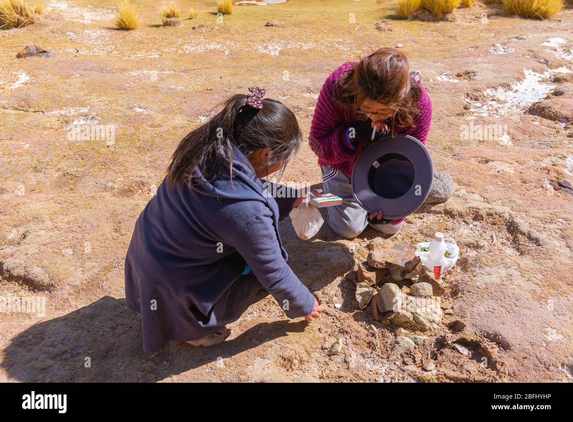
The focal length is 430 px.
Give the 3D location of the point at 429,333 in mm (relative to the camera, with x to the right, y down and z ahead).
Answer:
(744, 640, 2244)

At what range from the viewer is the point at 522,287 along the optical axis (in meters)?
2.36

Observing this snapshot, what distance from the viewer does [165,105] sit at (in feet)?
15.8

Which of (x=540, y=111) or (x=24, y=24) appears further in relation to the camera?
(x=24, y=24)

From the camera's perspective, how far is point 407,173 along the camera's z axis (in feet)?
8.65

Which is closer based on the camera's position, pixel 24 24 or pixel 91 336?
pixel 91 336

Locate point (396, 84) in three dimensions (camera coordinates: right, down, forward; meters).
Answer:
(0.55, -0.63, 2.15)

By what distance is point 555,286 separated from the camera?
2354 mm

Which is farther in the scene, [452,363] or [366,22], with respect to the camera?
[366,22]

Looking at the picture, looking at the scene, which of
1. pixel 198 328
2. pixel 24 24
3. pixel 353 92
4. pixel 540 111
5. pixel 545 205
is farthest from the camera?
pixel 24 24

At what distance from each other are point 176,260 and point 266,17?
6984 mm

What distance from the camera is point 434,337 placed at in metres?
2.21

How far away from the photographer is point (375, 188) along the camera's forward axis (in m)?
2.75

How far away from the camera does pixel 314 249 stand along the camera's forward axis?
115 inches

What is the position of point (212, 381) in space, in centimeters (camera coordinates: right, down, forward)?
(-34, 80, 200)

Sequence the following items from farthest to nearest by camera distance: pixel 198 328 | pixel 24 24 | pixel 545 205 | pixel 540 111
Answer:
pixel 24 24 → pixel 540 111 → pixel 545 205 → pixel 198 328

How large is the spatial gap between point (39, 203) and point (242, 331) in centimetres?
201

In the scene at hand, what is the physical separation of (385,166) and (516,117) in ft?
8.25

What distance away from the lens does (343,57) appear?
20.2ft

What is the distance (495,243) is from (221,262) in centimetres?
185

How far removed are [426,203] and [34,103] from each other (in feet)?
13.9

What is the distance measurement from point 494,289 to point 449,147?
196 centimetres

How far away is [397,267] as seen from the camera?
8.31 feet
